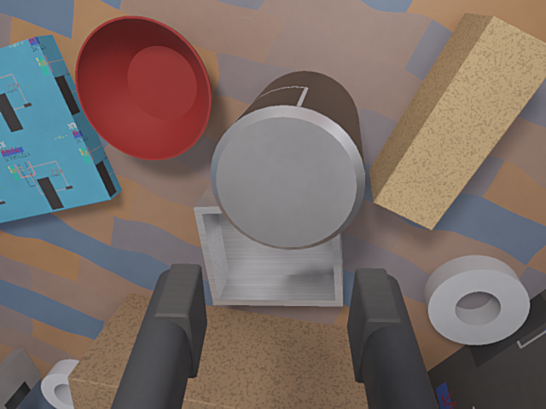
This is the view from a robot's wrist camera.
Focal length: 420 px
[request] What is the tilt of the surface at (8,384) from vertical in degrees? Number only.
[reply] 0
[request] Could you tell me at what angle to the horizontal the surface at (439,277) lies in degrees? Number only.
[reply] 90
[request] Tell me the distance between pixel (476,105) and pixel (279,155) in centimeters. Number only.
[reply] 11.1
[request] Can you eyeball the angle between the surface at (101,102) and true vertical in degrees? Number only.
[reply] 29
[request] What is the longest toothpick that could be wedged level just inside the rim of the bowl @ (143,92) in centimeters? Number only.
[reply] 8.6
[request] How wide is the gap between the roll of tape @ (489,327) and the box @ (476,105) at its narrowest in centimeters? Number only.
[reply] 6.3
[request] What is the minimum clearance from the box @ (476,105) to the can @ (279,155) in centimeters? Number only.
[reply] 1.8
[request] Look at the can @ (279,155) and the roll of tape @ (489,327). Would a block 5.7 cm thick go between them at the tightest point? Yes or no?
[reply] Yes
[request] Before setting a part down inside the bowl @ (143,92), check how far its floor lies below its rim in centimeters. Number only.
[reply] 3.2
